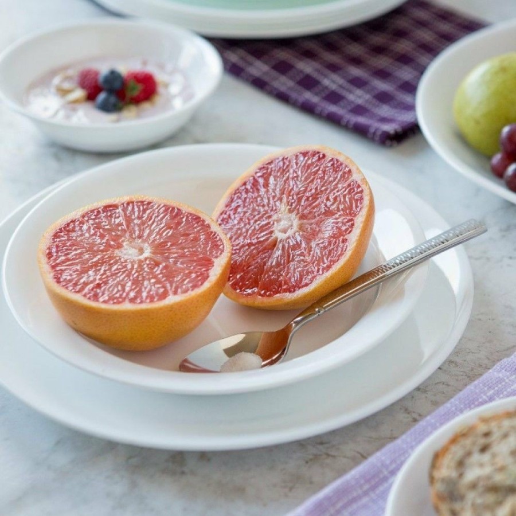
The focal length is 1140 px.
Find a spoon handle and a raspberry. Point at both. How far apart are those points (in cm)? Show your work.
Spoon handle: at (390, 270), depth ~ 55.7 cm
Raspberry: at (139, 86), depth ~ 76.6 cm
Offset across the image ~ 19.0 cm
Depth offset = 76.6 - 55.7 = 20.9 cm
Straight-line distance = sqrt(offset across the image**2 + depth offset**2) = sqrt(19.0**2 + 20.9**2) = 28.2 cm
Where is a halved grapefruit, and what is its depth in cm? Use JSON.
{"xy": [134, 270], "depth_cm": 54.2}
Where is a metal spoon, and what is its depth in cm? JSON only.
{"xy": [328, 301], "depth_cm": 55.3}
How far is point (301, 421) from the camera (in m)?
0.51
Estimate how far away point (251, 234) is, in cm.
59.3
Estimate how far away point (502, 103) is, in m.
0.71
